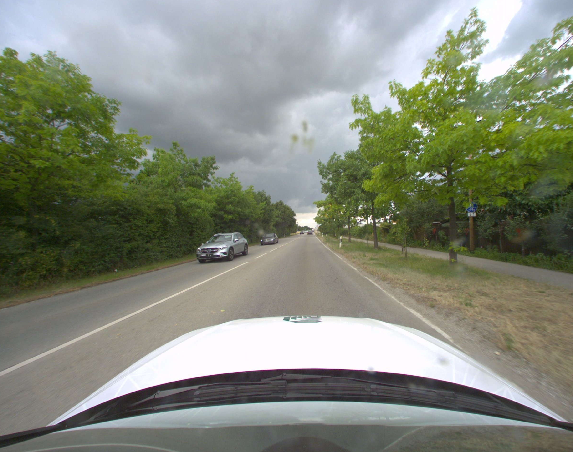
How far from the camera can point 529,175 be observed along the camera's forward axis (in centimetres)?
490

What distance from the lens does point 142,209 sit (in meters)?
13.3

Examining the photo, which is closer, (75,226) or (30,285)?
(30,285)

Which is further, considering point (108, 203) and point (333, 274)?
point (108, 203)

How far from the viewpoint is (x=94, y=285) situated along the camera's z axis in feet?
25.5

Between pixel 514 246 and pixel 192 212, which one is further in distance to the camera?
pixel 192 212

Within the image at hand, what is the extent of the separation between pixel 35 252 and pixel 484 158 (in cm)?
1461

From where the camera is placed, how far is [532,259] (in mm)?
9048

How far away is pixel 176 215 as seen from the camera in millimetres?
17254

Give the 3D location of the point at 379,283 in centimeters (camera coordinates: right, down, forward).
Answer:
(250, 153, 604)

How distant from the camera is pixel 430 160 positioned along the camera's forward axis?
5.51 metres

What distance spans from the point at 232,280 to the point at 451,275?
6454 millimetres

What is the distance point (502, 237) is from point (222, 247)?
582 inches

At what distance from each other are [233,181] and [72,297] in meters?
21.5

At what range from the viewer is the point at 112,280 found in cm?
891

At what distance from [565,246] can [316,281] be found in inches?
394

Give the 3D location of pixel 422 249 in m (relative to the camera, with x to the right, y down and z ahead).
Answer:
(10.66, 1.80, 17.46)

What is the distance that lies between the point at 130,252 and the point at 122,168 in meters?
5.14

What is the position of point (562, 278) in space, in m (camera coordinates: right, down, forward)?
(8.39, 1.58, 6.54)

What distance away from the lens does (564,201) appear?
31.8ft

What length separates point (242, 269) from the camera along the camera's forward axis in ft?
30.2

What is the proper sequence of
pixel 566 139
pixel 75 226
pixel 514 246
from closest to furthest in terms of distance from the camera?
pixel 566 139 → pixel 75 226 → pixel 514 246

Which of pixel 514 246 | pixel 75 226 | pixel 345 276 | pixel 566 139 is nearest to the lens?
pixel 566 139
